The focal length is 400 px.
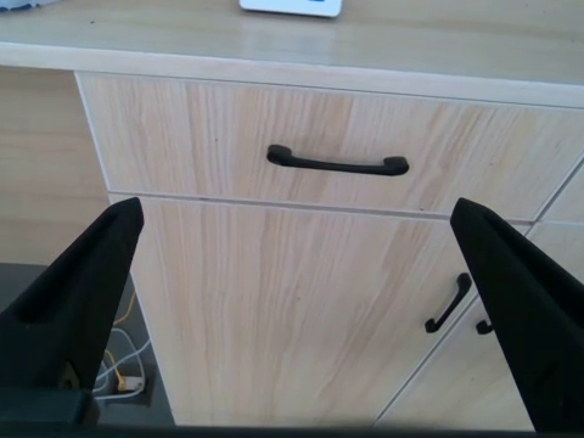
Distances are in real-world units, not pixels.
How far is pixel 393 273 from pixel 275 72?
0.31 meters

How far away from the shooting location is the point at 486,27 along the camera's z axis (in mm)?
391

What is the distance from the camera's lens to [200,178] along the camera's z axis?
0.40m

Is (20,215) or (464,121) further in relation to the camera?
(20,215)

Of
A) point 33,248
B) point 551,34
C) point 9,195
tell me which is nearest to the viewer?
point 551,34

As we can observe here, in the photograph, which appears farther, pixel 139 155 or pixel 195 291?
pixel 195 291

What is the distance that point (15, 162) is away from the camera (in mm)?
952

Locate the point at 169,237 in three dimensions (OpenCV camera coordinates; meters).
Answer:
(-0.146, 0.024, 0.470)

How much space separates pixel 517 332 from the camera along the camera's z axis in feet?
0.32

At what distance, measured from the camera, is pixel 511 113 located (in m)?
0.35

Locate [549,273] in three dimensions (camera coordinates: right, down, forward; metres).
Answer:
(0.061, 0.013, 0.099)

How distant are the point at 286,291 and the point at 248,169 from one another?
0.694 feet

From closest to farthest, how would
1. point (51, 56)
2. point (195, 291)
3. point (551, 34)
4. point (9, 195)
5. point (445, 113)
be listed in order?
point (51, 56)
point (445, 113)
point (551, 34)
point (195, 291)
point (9, 195)

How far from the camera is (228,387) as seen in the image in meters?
0.74

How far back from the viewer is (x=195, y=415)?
853 mm

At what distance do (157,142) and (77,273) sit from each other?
29.2 cm

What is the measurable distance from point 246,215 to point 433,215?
0.678ft

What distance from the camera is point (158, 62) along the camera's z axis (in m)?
0.30

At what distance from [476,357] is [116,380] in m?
0.87

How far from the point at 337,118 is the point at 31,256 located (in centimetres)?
123.8

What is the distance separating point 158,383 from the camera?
1.03m

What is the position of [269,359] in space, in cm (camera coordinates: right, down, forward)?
(-3.8, 23.5, 66.3)

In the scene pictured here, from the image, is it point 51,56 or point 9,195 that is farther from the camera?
point 9,195
